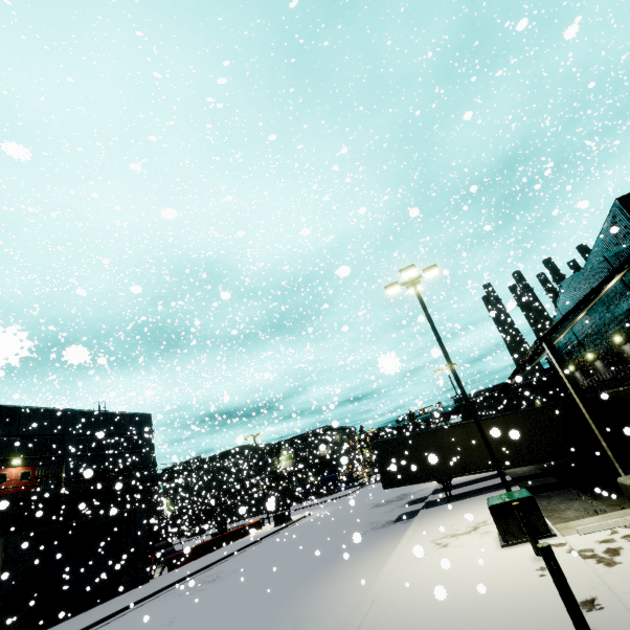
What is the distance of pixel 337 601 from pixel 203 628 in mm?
5097

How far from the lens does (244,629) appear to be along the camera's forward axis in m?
10.2

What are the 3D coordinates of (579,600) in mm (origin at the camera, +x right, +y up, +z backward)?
(4741, -5117, -5889)

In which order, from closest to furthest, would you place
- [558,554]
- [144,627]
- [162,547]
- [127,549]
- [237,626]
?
[558,554] → [237,626] → [144,627] → [127,549] → [162,547]

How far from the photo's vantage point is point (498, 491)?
17.6 meters

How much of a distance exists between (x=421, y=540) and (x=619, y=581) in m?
7.57

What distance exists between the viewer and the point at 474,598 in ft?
23.4

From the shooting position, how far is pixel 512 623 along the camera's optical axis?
5827mm

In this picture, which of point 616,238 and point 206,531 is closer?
point 616,238

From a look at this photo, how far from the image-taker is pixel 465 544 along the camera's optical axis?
35.3 feet

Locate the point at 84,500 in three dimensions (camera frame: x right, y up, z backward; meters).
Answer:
(-20.17, -16.34, -29.63)

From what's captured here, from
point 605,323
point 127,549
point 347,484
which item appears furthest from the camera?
point 347,484

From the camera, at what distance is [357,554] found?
49.0ft

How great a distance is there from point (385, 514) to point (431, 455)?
20.7 meters

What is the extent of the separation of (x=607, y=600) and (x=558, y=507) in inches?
401

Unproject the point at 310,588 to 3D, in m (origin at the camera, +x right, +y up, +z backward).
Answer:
(-0.15, -9.99, -12.16)

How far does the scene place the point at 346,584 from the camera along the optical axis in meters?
11.4

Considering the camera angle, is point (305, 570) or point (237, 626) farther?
point (305, 570)

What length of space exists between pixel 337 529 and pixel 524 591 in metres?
19.1

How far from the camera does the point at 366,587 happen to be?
10531 millimetres

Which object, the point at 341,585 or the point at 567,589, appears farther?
the point at 341,585

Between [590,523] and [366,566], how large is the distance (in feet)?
25.1

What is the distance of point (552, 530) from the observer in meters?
9.44
